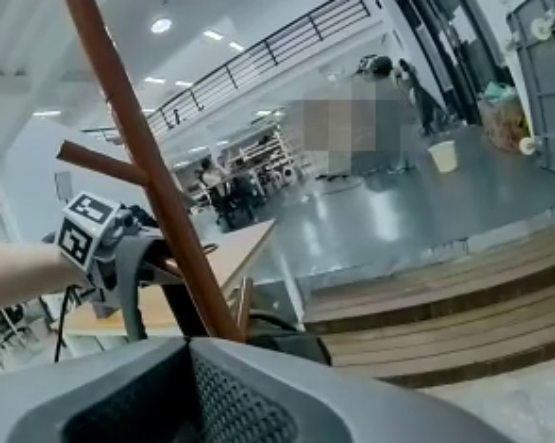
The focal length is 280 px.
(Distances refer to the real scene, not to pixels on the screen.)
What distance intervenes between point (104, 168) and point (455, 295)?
1639mm

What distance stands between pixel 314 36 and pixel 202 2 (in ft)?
8.939

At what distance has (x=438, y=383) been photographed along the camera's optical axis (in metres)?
1.169

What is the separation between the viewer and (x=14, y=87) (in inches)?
72.01

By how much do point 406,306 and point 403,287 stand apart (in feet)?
0.586

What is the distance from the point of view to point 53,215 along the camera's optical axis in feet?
11.478

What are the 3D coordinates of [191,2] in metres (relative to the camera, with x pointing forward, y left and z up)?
(5.478, 1.740, 5.190)

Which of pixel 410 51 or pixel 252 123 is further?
pixel 252 123

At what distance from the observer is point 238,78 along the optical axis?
6805mm

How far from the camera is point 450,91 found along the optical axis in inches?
185.24

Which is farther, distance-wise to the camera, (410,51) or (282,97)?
(282,97)

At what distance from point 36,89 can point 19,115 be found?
0.561 m

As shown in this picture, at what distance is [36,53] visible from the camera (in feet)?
5.759

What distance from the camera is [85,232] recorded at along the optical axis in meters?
0.291

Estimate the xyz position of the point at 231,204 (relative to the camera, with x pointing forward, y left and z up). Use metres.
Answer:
(4.949, 0.794, 0.295)

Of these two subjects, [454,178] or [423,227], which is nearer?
[423,227]

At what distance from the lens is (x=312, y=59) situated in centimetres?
617.5

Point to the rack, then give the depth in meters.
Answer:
(123, 106), 0.242 meters
